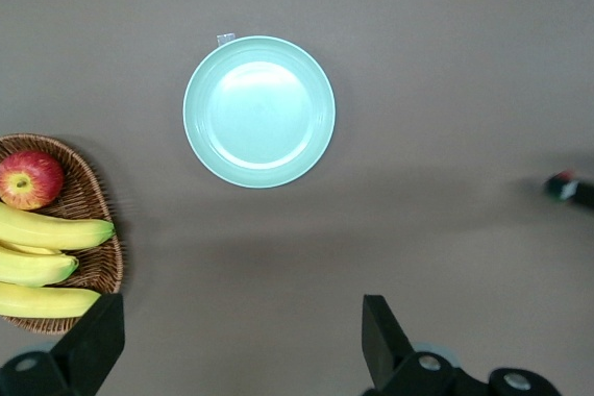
Prompt: Within 4.4 cm, is the end effector aimed at the plate at pixel column 258, row 101? Yes or no?
Response: No.

Prompt: Is the red apple inside 90 cm of the manipulator's finger tips? Yes or no?
Response: Yes.

Prompt: Ignoring left-right and up-down, how far ahead of the fingers along the gripper's axis is the plate at pixel column 258, row 101?
Response: 38.7 cm.

